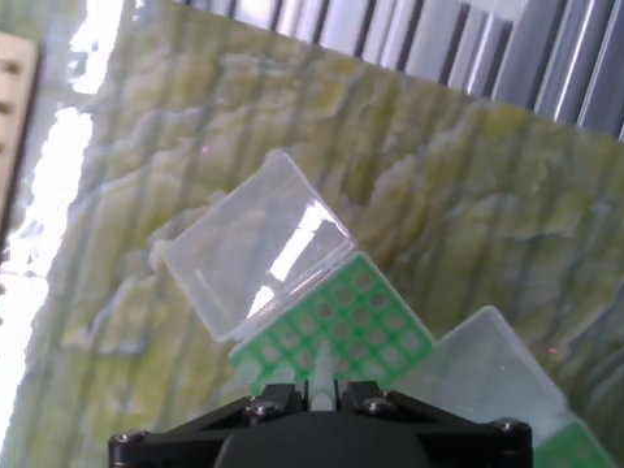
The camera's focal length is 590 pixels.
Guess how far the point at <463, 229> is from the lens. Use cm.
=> approximately 52.8 cm
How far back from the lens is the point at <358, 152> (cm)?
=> approximately 52.9 cm
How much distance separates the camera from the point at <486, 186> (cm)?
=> approximately 52.3 cm
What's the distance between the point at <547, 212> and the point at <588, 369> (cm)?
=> approximately 14.9 cm
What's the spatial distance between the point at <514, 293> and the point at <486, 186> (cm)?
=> approximately 10.0 cm
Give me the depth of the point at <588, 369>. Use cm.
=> approximately 53.1 cm
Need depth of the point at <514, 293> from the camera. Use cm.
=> approximately 53.0 cm
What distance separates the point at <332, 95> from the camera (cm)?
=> approximately 52.6 cm
